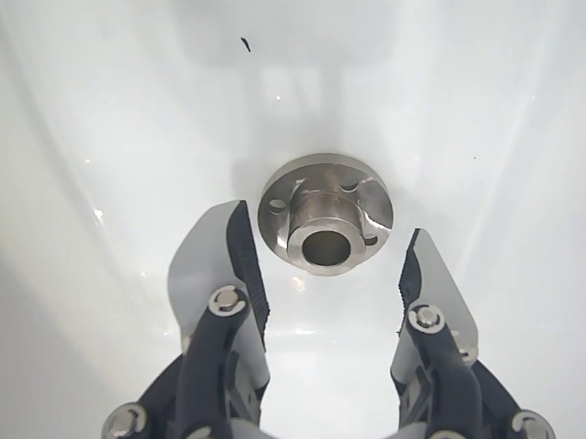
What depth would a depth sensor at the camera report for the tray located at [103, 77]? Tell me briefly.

Roughly 10.6 centimeters.

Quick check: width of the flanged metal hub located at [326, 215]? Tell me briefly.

Around 5.4 centimeters across.

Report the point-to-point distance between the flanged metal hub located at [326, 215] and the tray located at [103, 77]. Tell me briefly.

It's about 8.9 centimeters.

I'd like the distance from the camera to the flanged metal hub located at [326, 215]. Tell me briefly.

Looks like 12.3 centimeters.

